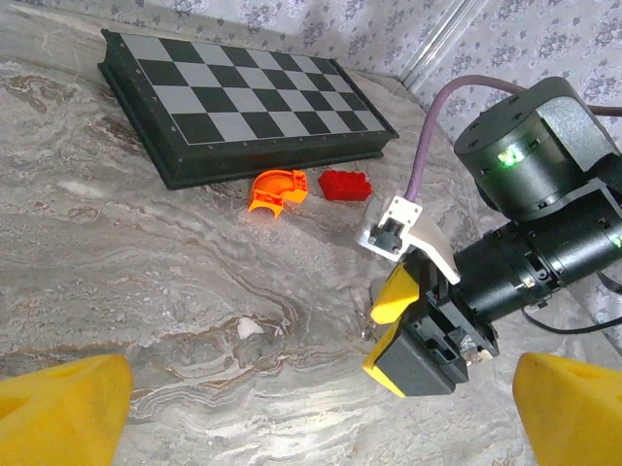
Where the red block at (340, 184) is the reference, is the chessboard at (219, 112) right or left of it in the photo?
Answer: left
Suppose the fingers open to 2 in. Is the red block at (340, 184) too wide to slip between them?
Answer: no
If you start at the chessboard at (219, 112) and move toward the red block at (340, 184) in the picture, do you go down or up?
Answer: down
